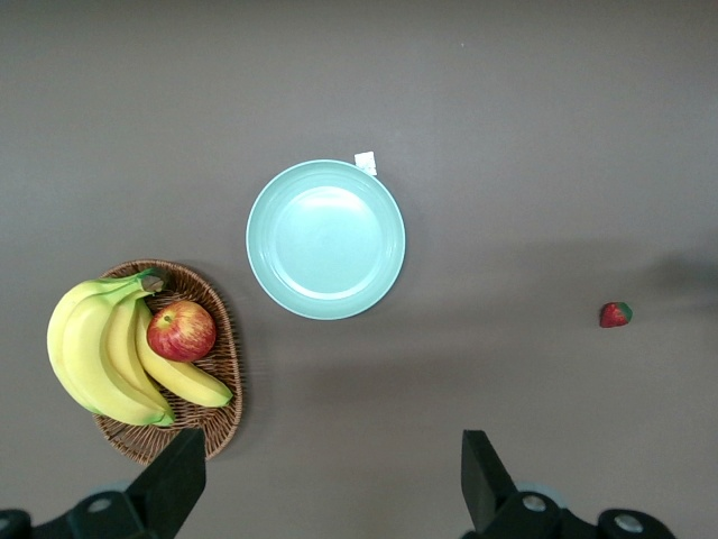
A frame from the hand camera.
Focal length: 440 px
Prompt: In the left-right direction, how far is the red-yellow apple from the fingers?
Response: Left: 20.2 cm.

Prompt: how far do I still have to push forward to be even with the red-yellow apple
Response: 34.7 cm.

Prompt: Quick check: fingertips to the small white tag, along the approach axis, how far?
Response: 40.3 cm.

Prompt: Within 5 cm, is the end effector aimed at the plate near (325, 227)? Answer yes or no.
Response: No.

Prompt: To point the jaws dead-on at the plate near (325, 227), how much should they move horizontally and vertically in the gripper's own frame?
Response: Left: 3.7 cm; up: 8.7 cm.

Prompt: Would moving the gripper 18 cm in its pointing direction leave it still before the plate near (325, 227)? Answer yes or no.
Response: Yes.

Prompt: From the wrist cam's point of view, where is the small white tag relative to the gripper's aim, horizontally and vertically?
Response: Right: 1.3 cm; up: 16.9 cm.

